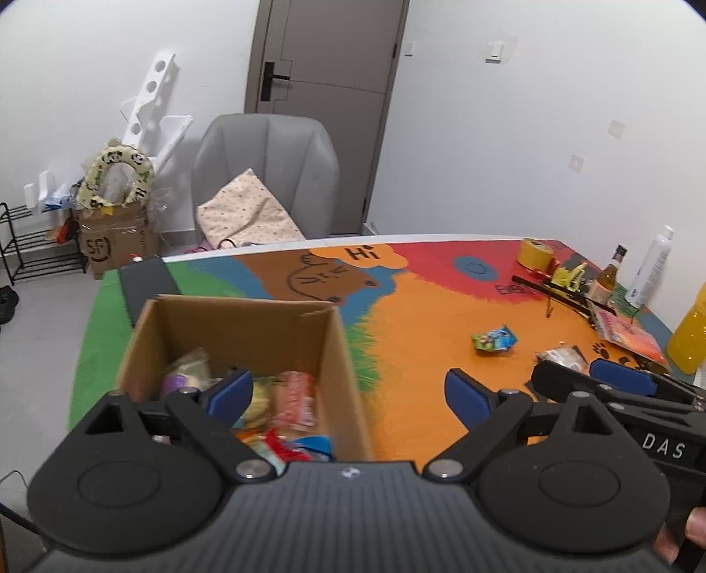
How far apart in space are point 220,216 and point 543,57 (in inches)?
50.21

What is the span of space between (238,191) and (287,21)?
4.030 feet

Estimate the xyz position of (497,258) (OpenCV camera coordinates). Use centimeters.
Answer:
(32.0, -7.7, 65.6)

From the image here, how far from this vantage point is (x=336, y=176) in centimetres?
98.8

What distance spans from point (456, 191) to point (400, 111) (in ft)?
2.321

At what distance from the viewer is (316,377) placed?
0.304m

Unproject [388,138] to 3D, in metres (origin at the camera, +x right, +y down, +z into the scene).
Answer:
(0.243, -0.981, 1.894)

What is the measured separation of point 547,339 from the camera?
1.470ft

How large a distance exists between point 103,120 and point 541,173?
2092 mm

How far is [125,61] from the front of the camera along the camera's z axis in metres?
1.076

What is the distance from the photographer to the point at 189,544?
0.118ft

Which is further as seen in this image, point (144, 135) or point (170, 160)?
point (170, 160)

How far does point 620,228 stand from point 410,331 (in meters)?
0.837

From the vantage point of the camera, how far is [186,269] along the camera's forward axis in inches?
17.78

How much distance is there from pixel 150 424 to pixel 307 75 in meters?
1.965

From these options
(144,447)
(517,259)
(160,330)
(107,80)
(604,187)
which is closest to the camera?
(144,447)

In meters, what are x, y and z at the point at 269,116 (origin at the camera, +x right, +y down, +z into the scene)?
(-0.271, -0.610, 0.982)

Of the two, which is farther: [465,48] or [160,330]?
[465,48]

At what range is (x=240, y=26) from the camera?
123.8 cm

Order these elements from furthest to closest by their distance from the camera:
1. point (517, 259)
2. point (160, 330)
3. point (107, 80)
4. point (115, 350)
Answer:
point (107, 80), point (517, 259), point (115, 350), point (160, 330)

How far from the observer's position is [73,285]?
136.9 centimetres

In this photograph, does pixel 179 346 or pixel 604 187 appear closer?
pixel 179 346

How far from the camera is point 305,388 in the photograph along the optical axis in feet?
0.930
